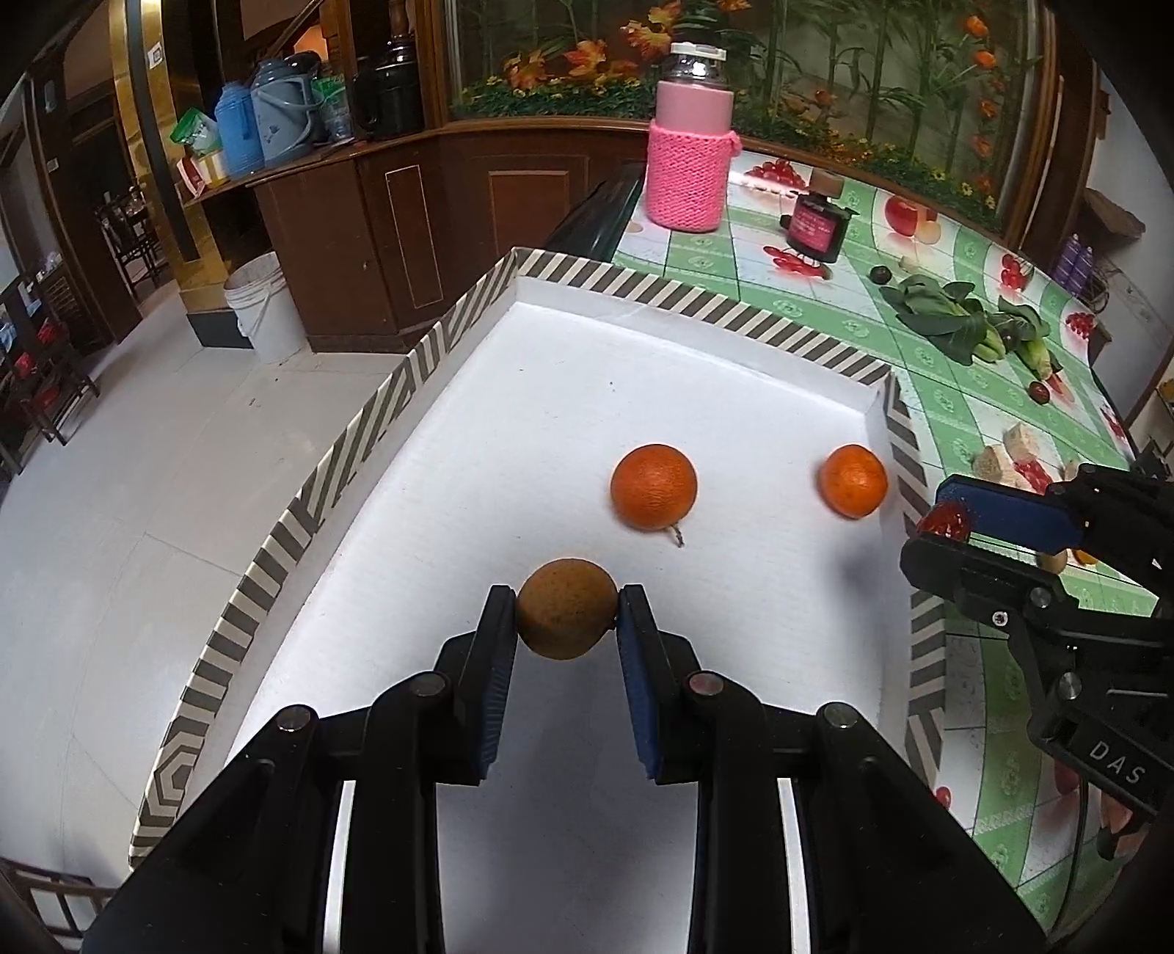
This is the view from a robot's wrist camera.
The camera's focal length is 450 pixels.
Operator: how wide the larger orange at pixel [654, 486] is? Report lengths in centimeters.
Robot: 3.1 cm.
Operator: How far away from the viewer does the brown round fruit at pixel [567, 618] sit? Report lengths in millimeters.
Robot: 108 mm.
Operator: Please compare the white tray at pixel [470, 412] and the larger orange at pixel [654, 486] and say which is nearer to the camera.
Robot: The larger orange.
